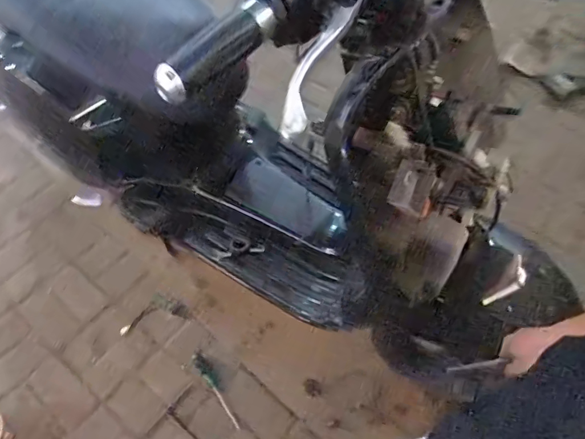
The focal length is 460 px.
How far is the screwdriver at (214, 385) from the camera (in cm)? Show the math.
Edge pixels: (192, 355), (241, 428)
Actual size across the line of sight ≈ 24.2 cm
Size in the image = √((241 − 192)² + (428 − 355)²) = 88 px
Depth = focal length × actual size / size in the image = 460 × 24.2 / 88 = 126.5 cm
